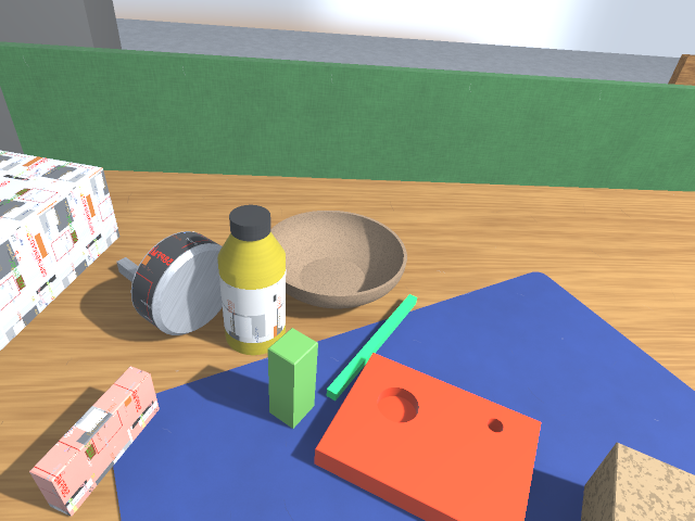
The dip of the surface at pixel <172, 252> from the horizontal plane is 15°.
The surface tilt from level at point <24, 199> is 0°.
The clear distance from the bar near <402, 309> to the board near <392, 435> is 0.5cm.
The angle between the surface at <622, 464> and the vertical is 88°.
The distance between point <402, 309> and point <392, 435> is 14.2cm.
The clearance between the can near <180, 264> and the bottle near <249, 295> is 1.1cm.
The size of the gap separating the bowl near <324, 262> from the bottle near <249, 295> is 0.7cm.
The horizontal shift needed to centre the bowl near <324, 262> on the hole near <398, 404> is 17.2cm.
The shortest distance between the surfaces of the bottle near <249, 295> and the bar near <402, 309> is 6.4cm.
